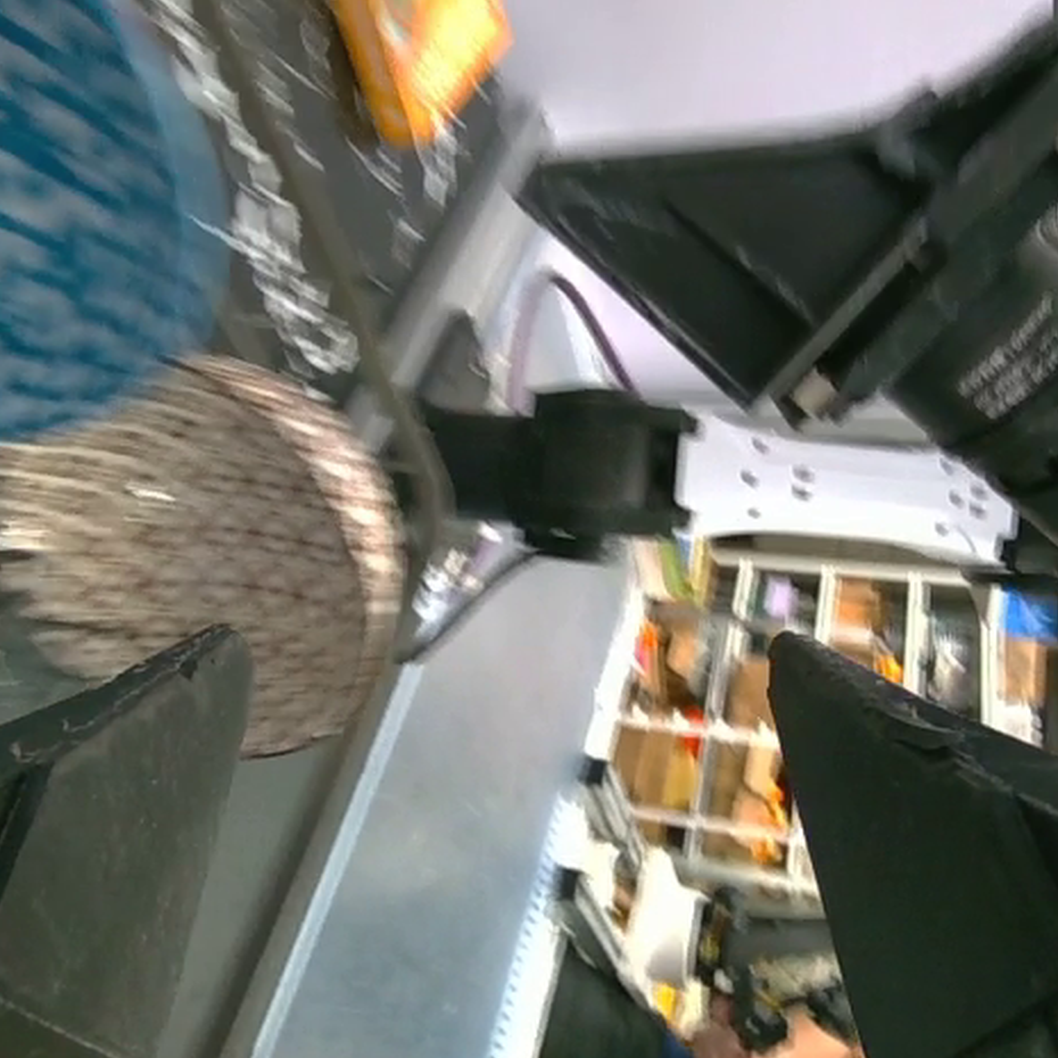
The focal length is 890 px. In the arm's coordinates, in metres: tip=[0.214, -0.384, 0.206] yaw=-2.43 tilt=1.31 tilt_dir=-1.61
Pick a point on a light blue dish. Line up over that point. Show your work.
Light blue dish: at (7, 187)
Where the gripper would land: left of the picture
Gap right in the picture ≈ -0.002 m
Gap up in the picture ≈ 0.085 m
Picture right, in the arm's axes = (cos(yaw), sin(yaw)) = (cos(-2.43), sin(-2.43)) = (-0.757, -0.653)
Picture up, in the arm's axes = (-sin(yaw), cos(yaw)) = (0.653, -0.757)
Move = gap right * picture right + gap up * picture up = -0.002 * (-0.757, -0.653) + 0.085 * (0.653, -0.757) = (0.057, -0.063) m
Goal = tip + move = (0.214, -0.384) + (0.057, -0.063) = (0.271, -0.447) m
Distance to move = sqrt(0.057^2 + (-0.063)^2) = 0.085 m
Lined up before the move (within 0.02 m)? 0.085 >= 0.02, so no
